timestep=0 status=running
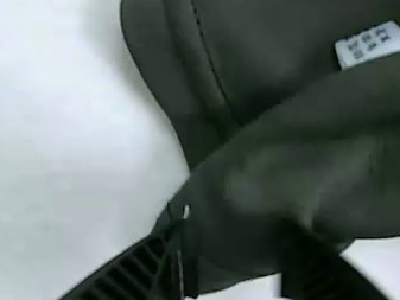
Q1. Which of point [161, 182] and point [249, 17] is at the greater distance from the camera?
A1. Point [161, 182], I'd say.

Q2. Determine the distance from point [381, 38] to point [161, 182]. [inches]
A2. About 2.9 in.

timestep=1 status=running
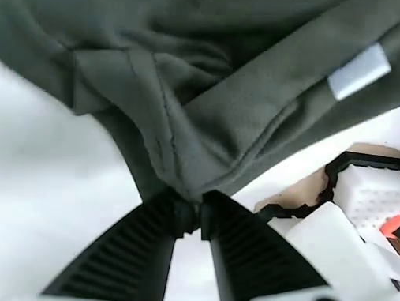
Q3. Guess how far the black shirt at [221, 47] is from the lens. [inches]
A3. I'd estimate 4.7 in.

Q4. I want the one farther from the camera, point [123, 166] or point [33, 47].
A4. Point [123, 166], I'd say.

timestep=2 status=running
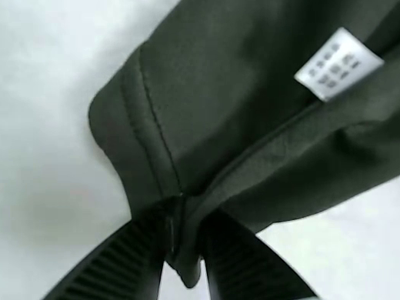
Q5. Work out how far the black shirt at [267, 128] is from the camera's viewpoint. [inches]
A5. 4.3 in or so.

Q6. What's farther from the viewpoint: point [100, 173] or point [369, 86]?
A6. Point [100, 173] lies farther out.

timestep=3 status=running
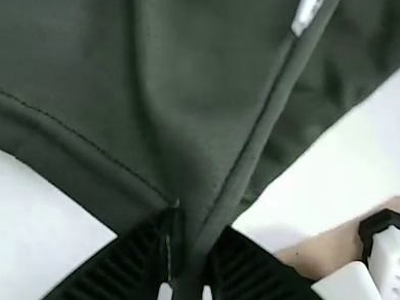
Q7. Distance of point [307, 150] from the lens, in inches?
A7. Roughly 7.3 in.

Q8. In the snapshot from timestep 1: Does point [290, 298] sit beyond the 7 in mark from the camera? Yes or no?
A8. No

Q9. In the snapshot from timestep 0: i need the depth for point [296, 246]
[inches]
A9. Roughly 4.8 in.

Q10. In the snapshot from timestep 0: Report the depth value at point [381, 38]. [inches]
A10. Looks like 5.2 in.

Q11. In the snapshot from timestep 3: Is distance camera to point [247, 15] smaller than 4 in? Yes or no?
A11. No

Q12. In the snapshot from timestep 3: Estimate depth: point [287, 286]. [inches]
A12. Around 3.9 in.

